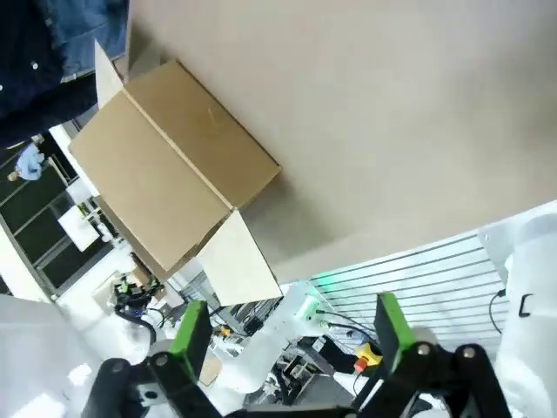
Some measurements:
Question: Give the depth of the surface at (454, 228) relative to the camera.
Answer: 31.8cm

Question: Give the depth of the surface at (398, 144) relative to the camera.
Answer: 30.4cm

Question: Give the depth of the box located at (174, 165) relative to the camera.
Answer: 40.2cm

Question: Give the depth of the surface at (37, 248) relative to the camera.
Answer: 485.6cm

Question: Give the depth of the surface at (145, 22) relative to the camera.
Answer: 43.0cm

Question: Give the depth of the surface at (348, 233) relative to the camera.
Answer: 45.5cm

